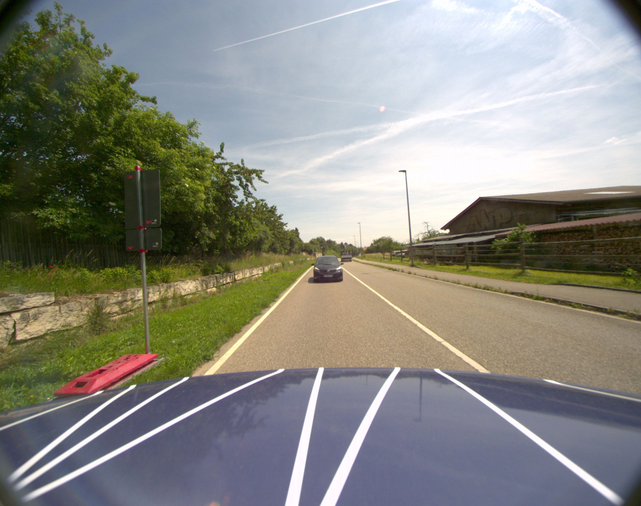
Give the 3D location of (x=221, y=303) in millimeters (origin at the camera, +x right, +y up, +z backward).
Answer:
(-3788, -1799, -8525)

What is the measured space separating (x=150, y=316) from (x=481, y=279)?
43.4 ft

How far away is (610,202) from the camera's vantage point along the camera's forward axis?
1683 cm

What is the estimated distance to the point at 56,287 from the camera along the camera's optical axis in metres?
4.70

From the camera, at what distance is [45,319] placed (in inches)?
159

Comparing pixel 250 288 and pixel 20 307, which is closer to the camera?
pixel 20 307

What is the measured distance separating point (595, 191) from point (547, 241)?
1657 centimetres

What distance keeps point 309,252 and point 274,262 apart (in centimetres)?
4517

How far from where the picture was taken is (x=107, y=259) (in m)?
7.66

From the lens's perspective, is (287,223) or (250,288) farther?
(287,223)

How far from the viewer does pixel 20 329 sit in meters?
3.70

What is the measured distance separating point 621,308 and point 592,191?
83.3 feet

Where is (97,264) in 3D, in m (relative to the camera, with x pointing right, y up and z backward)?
(-7.27, -0.30, -7.31)

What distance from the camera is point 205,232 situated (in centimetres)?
949

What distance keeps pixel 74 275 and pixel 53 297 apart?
2046mm

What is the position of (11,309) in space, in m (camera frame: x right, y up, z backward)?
(-4.97, -0.87, -3.61)

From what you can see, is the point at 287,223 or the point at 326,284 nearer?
the point at 326,284

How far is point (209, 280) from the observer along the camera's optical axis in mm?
9808

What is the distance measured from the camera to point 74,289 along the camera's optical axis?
528 cm

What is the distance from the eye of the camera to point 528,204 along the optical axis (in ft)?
63.3

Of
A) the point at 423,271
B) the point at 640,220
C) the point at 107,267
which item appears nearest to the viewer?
the point at 107,267

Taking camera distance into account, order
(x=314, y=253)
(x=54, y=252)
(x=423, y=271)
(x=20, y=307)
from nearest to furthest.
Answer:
(x=20, y=307), (x=54, y=252), (x=423, y=271), (x=314, y=253)

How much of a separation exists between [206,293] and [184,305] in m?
1.83
